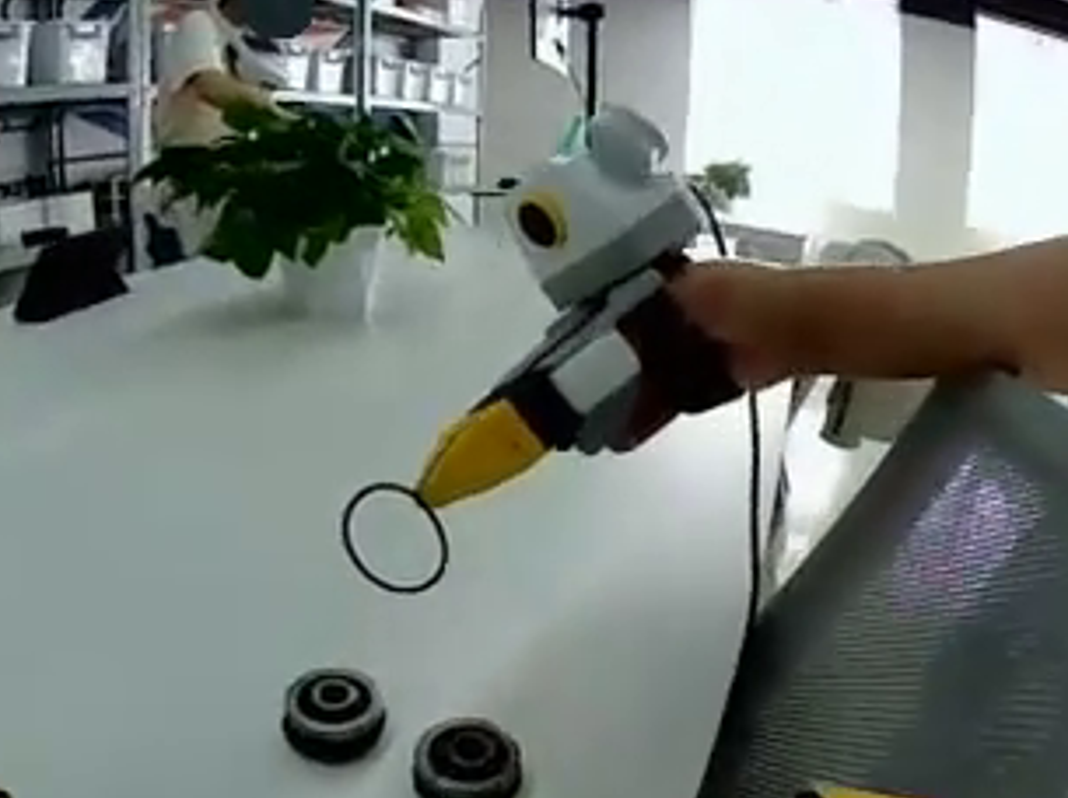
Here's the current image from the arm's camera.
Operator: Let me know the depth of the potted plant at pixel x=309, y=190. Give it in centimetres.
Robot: 89 cm
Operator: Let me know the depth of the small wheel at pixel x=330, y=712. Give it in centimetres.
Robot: 29 cm
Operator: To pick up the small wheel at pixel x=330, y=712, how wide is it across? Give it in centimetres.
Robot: 4 cm
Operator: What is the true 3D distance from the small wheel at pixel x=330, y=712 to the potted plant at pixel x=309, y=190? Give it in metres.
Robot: 0.76 m
